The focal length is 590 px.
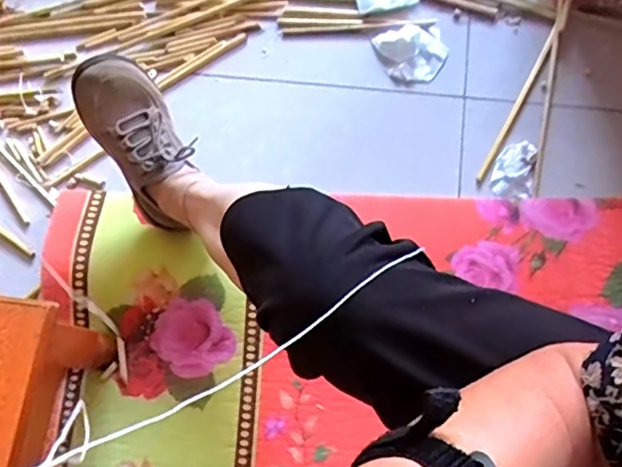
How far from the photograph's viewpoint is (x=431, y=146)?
90.5 centimetres

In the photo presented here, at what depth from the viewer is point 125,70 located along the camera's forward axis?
0.657 metres

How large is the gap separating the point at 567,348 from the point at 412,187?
640 mm

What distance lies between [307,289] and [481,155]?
0.609 meters

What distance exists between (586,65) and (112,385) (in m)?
0.846

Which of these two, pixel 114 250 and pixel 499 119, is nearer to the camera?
pixel 114 250

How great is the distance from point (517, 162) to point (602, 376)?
56.4 cm

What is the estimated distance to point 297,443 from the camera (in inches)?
28.25

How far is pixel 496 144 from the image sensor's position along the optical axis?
0.893 metres

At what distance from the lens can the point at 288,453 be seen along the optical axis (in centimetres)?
71.6

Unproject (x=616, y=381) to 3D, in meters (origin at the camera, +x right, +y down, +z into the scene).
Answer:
(0.150, 0.073, 0.289)

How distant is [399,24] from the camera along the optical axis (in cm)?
85.5

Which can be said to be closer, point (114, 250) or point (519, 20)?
point (114, 250)

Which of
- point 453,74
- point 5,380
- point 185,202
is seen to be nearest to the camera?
point 5,380

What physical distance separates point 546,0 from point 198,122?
0.576 meters

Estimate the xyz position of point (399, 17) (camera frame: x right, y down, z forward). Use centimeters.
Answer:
(13.1, -31.9, 86.9)

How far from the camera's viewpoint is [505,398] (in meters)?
0.294

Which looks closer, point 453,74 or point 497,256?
point 497,256

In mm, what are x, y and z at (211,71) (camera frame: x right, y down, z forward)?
(-145, -237, 869)

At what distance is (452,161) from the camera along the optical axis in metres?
0.906

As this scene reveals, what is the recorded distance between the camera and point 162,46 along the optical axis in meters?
0.864

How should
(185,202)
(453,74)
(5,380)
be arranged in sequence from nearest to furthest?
(5,380) → (185,202) → (453,74)

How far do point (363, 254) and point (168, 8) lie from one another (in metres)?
0.661
